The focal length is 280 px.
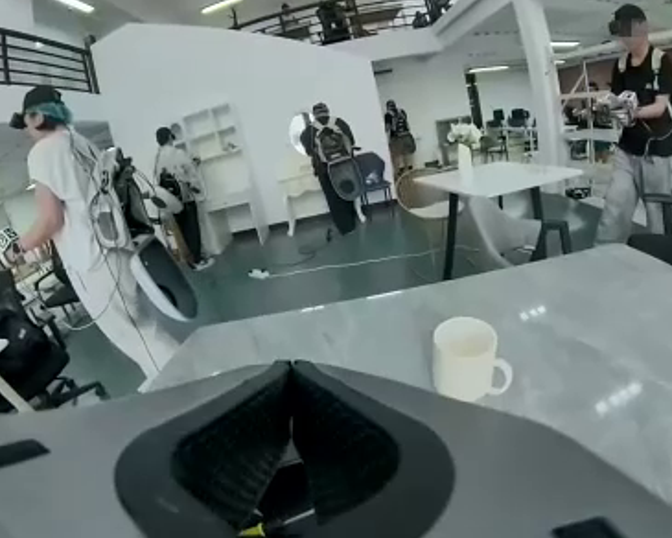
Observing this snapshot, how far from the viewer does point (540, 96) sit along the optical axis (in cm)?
254.4

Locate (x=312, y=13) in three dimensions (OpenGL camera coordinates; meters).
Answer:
(-0.298, 4.932, -4.065)

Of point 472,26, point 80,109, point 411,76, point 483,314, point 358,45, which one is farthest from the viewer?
point 411,76

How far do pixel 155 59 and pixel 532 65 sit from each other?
188.80 inches

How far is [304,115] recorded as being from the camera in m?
3.294

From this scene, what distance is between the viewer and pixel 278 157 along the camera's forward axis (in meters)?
3.484

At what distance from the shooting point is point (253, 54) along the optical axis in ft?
9.253

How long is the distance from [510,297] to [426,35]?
224.69 inches

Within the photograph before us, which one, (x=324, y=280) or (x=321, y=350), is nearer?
(x=321, y=350)

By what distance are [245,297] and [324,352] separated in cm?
205.4

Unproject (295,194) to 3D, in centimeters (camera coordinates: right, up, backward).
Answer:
(-52.3, 98.0, -354.0)

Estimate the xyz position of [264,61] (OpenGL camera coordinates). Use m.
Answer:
(-0.864, 2.664, -2.894)

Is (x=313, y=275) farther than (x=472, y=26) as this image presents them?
No

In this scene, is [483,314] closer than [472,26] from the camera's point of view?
Yes

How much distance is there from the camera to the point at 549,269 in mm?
648

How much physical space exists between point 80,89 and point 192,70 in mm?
1843

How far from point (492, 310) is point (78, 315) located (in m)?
3.784

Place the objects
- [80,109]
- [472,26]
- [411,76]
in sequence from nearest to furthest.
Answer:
[80,109], [472,26], [411,76]

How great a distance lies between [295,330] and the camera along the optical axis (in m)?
0.657

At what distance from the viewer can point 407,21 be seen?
420.4cm

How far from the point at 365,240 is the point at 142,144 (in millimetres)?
3359

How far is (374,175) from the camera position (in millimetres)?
3587

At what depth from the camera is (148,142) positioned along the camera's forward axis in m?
3.086
